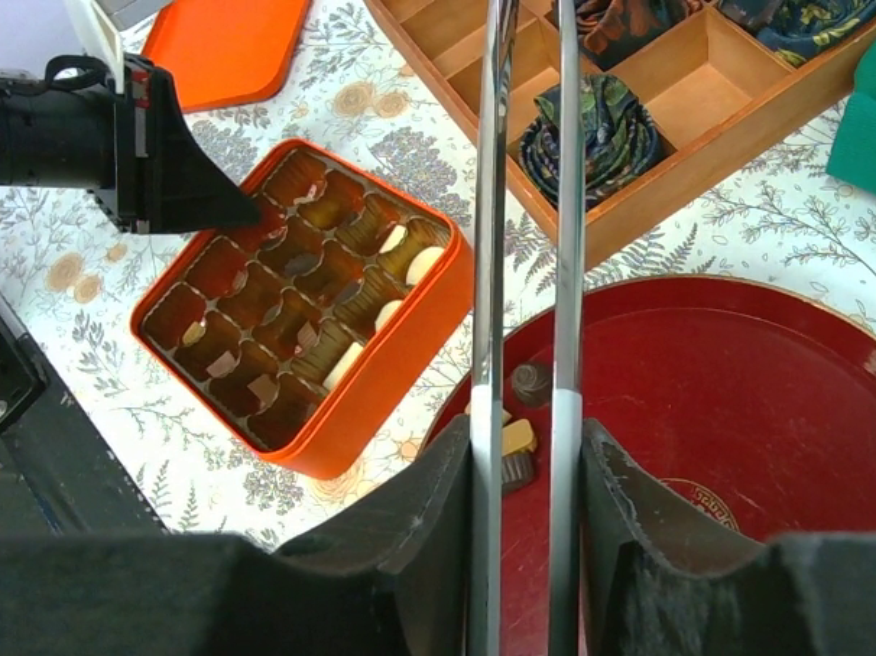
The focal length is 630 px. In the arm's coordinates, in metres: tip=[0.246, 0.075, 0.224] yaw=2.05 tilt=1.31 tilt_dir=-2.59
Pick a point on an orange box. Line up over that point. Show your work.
Orange box: at (258, 314)
Where the gripper would land: (527, 430)
Gap right in the picture: about -0.241 m
Gap up in the picture: about 0.154 m
Picture right, in the arm's axes = (cos(yaw), sin(yaw)) = (cos(2.05), sin(2.05)) = (-0.461, 0.887)
Picture up, in the arm's axes = (-sin(yaw), cos(yaw)) = (-0.887, -0.461)
Move = gap right * picture right + gap up * picture up = -0.241 * (-0.461, 0.887) + 0.154 * (-0.887, -0.461) = (-0.025, -0.285) m
Target = tip + move = (0.246, 0.075) + (-0.025, -0.285) = (0.221, -0.210) m
Length of the move = sqrt((-0.025)^2 + (-0.285)^2) = 0.286 m
Already lined up (within 0.02 m)? 0.286 >= 0.02, so no
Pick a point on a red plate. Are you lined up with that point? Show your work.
Red plate: at (748, 393)
Where the gripper would land: (527, 430)
Gap right in the picture: about 0.070 m
Gap up in the picture: about 0.080 m
Picture right, in the arm's axes = (cos(yaw), sin(yaw)) = (cos(2.05), sin(2.05)) = (-0.461, 0.887)
Picture up, in the arm's axes = (-sin(yaw), cos(yaw)) = (-0.887, -0.461)
Move = gap right * picture right + gap up * picture up = 0.070 * (-0.461, 0.887) + 0.080 * (-0.887, -0.461) = (-0.103, 0.025) m
Target = tip + move = (0.246, 0.075) + (-0.103, 0.025) = (0.143, 0.100) m
Length of the move = sqrt((-0.103)^2 + 0.025^2) = 0.106 m
Lined up (within 0.02 m)? 0.106 >= 0.02, so no
